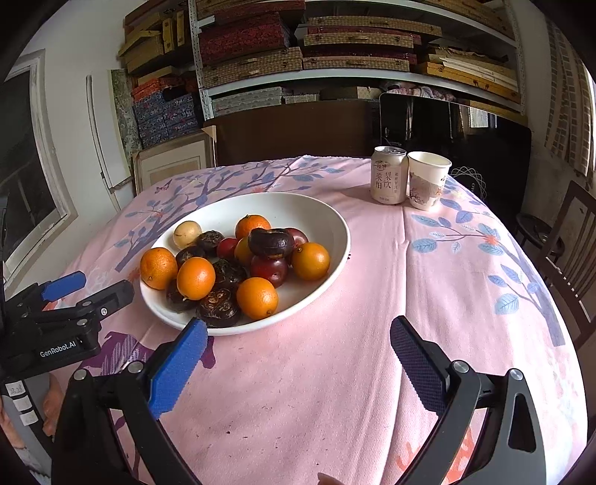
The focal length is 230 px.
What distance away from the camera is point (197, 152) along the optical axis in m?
1.092

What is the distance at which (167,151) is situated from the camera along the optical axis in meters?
1.102

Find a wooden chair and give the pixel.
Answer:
[570,254]

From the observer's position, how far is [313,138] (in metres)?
1.045

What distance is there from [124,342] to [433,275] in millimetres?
360

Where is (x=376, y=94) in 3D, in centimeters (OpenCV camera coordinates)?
(40.5, -84.6, 95.5)

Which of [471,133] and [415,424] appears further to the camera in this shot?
[471,133]

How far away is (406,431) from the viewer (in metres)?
0.114

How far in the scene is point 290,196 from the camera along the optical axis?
345mm

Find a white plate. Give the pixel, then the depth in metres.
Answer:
[298,209], 0.333 metres

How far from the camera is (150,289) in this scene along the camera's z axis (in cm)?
21.4

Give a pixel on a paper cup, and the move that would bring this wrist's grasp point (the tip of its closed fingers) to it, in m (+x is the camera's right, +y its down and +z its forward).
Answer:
(427, 180), offset (0.193, -0.149, 0.167)

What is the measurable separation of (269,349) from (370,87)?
1278 mm

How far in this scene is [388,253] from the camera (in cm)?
26.5

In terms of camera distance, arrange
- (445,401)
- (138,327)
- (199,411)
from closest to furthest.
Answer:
(445,401) < (199,411) < (138,327)

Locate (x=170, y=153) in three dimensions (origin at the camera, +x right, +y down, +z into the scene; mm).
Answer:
(-767, -597, 1107)

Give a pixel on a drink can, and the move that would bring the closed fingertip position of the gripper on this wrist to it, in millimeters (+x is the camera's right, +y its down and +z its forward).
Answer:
(388, 174), offset (140, -162, 200)

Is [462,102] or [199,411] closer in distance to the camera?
[199,411]

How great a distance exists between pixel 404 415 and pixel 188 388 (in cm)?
17.7

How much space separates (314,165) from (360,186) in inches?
6.31

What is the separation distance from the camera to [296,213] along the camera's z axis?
333mm
